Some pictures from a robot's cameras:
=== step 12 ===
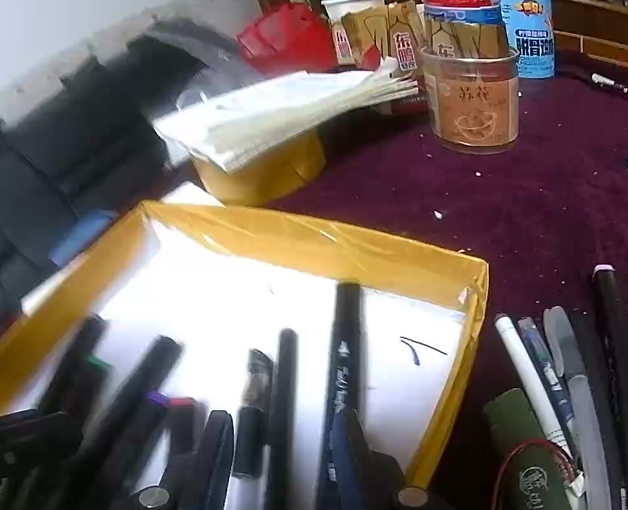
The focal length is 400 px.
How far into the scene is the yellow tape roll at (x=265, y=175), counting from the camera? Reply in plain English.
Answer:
Its depth is about 29.4 cm.
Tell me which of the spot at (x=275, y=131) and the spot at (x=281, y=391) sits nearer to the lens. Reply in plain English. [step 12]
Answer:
It looks like the spot at (x=281, y=391) is nearer.
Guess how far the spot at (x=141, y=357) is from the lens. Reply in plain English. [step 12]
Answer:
Maybe 19.8 cm.
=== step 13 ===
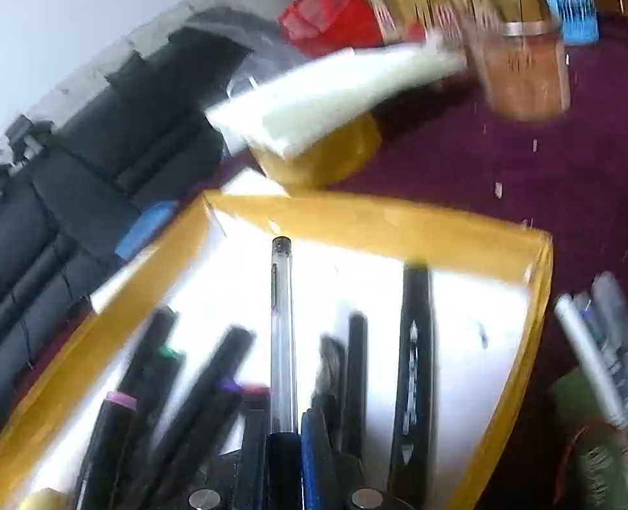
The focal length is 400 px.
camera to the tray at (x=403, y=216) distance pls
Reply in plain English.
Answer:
Somewhere near 18.8 cm.
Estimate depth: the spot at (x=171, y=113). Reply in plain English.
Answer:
Looks like 110.0 cm.
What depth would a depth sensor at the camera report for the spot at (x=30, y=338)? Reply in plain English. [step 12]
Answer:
Roughly 19.6 cm.
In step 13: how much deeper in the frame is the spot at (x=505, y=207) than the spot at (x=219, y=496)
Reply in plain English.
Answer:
Depth difference is 14.5 cm.
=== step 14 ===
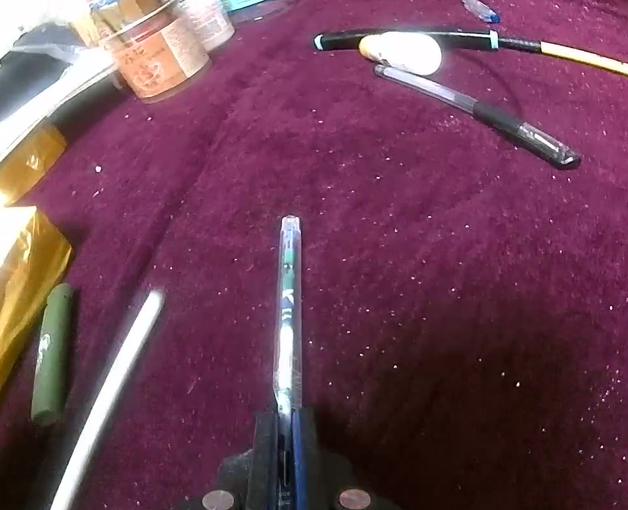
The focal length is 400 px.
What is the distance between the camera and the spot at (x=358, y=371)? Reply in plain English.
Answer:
Depth: 12.9 cm.
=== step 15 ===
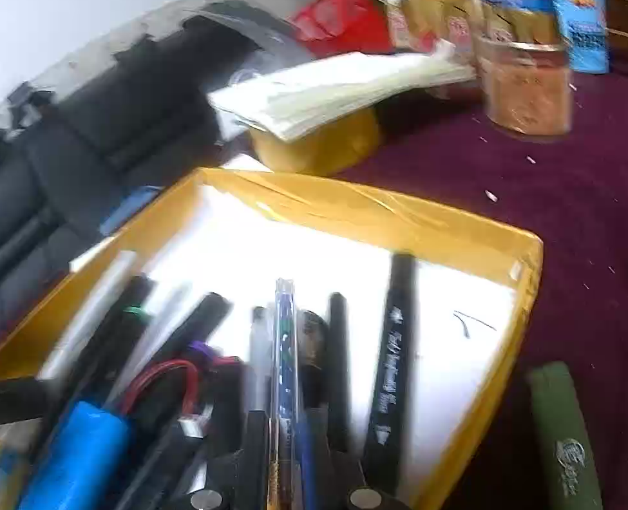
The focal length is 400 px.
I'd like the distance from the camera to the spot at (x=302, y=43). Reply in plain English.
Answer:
Maybe 103.8 cm.
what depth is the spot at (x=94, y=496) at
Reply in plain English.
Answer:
Looks like 11.5 cm.
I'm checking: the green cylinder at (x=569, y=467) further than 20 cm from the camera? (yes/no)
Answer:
No
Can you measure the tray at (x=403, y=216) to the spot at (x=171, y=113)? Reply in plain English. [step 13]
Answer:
Somewhere around 110.8 cm.
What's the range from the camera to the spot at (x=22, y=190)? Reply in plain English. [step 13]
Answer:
Its depth is about 86.6 cm.
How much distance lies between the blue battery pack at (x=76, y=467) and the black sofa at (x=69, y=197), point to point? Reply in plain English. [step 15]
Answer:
Around 99.6 cm, point to point.
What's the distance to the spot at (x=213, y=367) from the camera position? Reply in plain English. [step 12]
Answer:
Estimated at 18.5 cm.
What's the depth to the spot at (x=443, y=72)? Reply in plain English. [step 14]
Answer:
The spot at (x=443, y=72) sits about 23.5 cm away.
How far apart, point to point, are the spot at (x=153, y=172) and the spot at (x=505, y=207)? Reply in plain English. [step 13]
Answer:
Looks like 104.3 cm.
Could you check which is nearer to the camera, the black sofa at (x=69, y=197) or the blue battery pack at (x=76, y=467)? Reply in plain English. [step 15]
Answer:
That would be the blue battery pack.
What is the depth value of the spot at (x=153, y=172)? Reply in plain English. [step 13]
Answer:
Looks like 106.6 cm.
